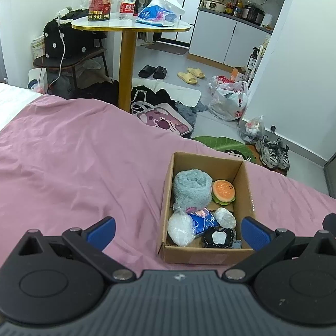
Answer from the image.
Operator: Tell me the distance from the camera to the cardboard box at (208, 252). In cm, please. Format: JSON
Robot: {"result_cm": 25.3}
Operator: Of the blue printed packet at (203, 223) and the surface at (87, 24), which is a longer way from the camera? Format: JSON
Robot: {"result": "surface at (87, 24)"}
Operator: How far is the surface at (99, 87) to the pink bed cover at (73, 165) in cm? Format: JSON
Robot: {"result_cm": 95.9}
